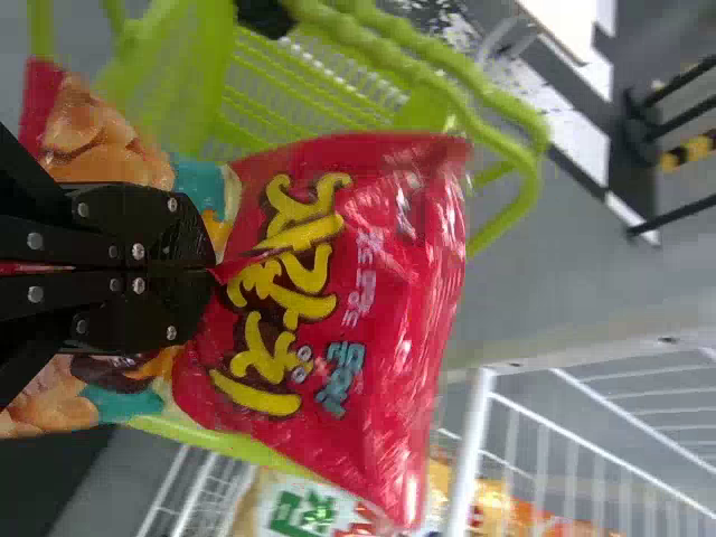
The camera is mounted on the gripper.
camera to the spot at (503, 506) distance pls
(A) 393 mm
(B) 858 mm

(A) 393 mm

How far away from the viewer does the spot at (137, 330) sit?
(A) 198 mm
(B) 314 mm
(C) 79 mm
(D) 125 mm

(D) 125 mm

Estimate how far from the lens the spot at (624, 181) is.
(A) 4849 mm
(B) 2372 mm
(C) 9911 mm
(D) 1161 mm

(B) 2372 mm

